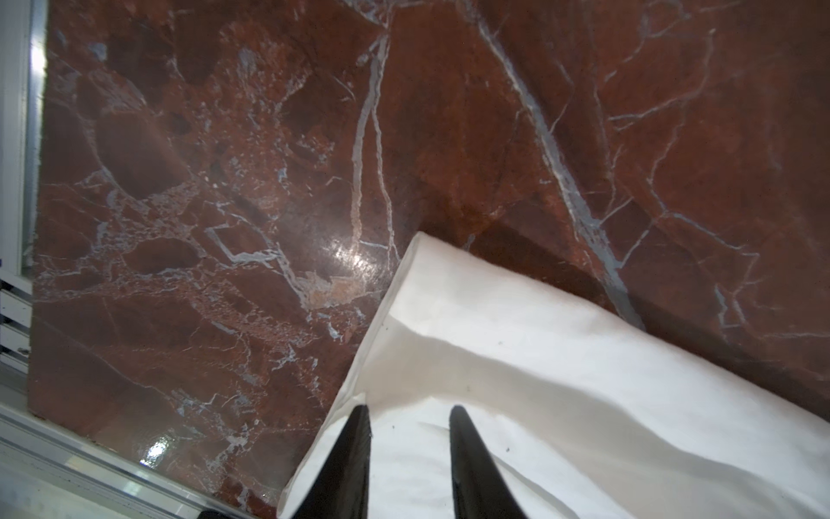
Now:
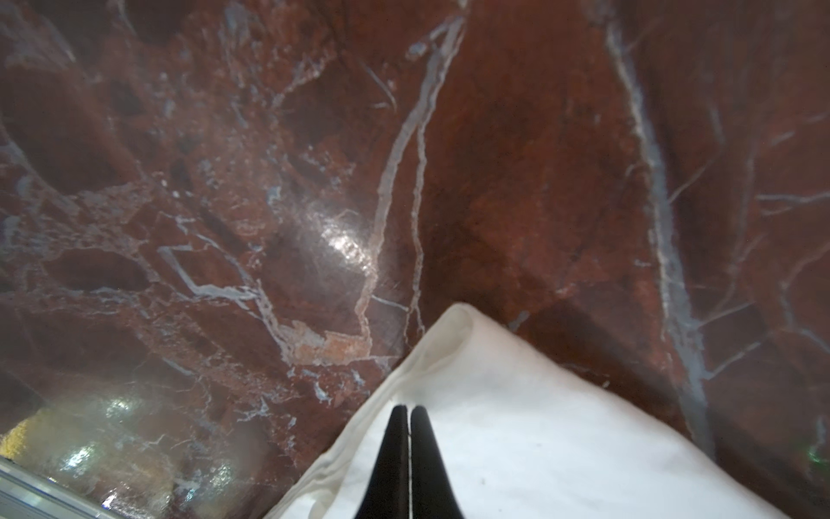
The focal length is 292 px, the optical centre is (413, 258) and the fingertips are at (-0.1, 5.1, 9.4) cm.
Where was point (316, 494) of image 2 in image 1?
[338, 423]
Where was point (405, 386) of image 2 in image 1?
[390, 311]
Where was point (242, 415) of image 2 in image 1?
[276, 363]
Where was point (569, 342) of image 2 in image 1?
[509, 254]
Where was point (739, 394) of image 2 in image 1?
[648, 277]
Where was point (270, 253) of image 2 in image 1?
[284, 219]
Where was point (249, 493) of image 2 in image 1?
[288, 441]
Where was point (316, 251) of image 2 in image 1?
[316, 212]
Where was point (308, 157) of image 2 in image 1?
[302, 143]
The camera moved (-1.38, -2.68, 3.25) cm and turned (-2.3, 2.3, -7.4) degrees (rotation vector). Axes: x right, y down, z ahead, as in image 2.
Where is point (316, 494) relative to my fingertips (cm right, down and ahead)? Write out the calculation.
Same point in image 1: (338, 423)
Lens distortion: small
Without the rotation = (338, 423) rotated by (2.3, -2.3, 7.4) degrees = (307, 398)
Shift in y = 398 - 494 = -96 px
Pixels from centre = 398 - 258 = 140 px
Depth = (focal length × move down - pixels from centre × move ahead) / shift = (292 × (-2.68) - 140 × 3.25) / (-96) = (-782.56 - 455) / (-96) = -1237.56 / (-96) = 12.9 cm
Right of the camera ≈ -4.3 cm
Down from the camera ≈ 9.8 cm
Offset = (right, down, depth) - fingertips = (-4.3, 9.8, 12.9) - (-0.1, 5.1, 9.4) = (-4.2, 4.7, 3.5) cm
If I closed now, would that point be between the fingertips? no
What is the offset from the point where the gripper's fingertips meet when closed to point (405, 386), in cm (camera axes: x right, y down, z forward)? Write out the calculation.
Same point in image 1: (390, 311)
Lens distortion: small
Without the rotation = (390, 311) rotated by (2.3, -2.3, 7.4) degrees = (372, 295)
Shift in y = 295 - 386 = -91 px
Pixels from centre = 295 - 258 = 37 px
Depth = (focal length × move down - pixels from centre × move ahead) / shift = (292 × (-2.68) - 37 × 3.25) / (-91) = (-782.56 - 120.25) / (-91) = -902.81 / (-91) = 9.9 cm
Right of the camera ≈ -0.3 cm
Down from the camera ≈ 4.1 cm
Offset = (right, down, depth) - fingertips = (-0.3, 4.1, 9.9) - (-0.1, 5.1, 9.4) = (-0.2, -1.0, 0.5) cm
If I closed now, would that point be between the fingertips? maybe
